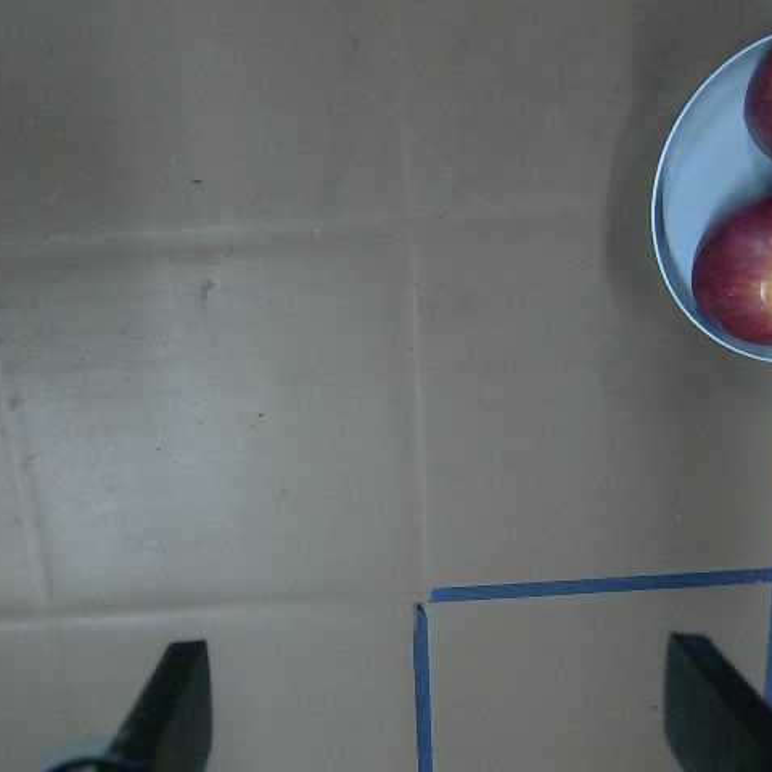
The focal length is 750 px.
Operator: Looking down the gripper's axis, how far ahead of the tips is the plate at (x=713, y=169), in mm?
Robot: 277 mm
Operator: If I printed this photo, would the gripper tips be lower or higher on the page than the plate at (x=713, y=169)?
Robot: lower
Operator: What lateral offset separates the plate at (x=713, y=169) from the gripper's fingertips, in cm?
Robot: right: 17.4 cm
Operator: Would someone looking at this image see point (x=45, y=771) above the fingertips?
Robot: no
